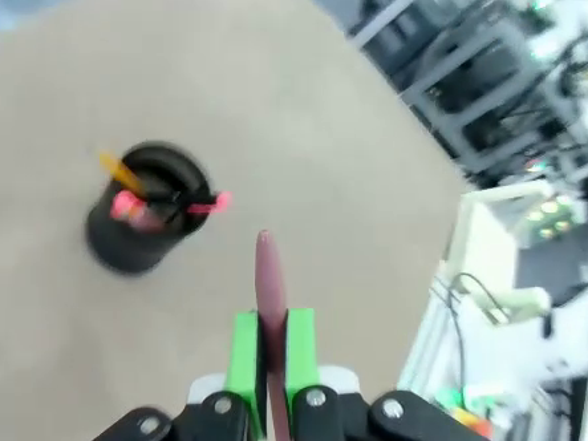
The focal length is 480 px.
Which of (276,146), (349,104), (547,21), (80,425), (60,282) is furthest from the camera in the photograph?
(547,21)

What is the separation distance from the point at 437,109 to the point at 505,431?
1.909m

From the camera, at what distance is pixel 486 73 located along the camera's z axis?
2522 mm

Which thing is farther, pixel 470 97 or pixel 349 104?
pixel 470 97

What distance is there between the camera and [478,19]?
94.05 inches

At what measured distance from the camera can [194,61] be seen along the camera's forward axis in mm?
558

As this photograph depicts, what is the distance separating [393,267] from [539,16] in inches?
94.52

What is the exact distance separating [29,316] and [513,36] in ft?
6.988

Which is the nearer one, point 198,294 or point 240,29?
point 198,294

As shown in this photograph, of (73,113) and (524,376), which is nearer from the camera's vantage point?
(73,113)

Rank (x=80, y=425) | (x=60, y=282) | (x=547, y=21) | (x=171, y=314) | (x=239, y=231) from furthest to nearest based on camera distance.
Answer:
(x=547, y=21), (x=239, y=231), (x=171, y=314), (x=60, y=282), (x=80, y=425)

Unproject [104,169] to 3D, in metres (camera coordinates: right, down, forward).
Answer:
(-0.185, -0.050, 0.444)

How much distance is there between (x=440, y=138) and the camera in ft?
8.322

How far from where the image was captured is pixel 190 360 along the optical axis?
429 millimetres

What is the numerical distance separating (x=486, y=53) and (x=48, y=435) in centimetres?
280.0

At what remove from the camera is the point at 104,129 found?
457 millimetres

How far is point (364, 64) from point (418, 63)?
6.335 feet

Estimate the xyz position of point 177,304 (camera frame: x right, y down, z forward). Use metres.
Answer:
(-0.110, 0.080, 0.442)

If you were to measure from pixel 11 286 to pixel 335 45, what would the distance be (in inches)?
23.43

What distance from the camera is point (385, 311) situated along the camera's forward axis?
0.597m

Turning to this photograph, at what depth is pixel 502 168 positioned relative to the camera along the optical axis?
100.14 inches

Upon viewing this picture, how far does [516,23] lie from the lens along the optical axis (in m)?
1.977

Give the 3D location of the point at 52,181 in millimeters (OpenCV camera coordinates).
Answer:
(-224, -36, 408)
